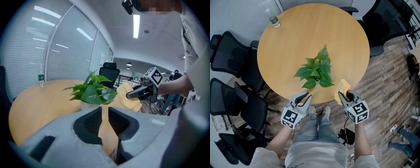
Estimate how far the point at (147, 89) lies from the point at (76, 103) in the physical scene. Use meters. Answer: 0.41 meters
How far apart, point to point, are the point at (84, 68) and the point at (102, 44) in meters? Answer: 1.29 meters
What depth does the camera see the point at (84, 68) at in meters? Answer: 1.28 meters
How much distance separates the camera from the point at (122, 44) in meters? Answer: 2.84 meters
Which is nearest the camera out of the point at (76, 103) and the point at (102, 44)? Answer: the point at (76, 103)
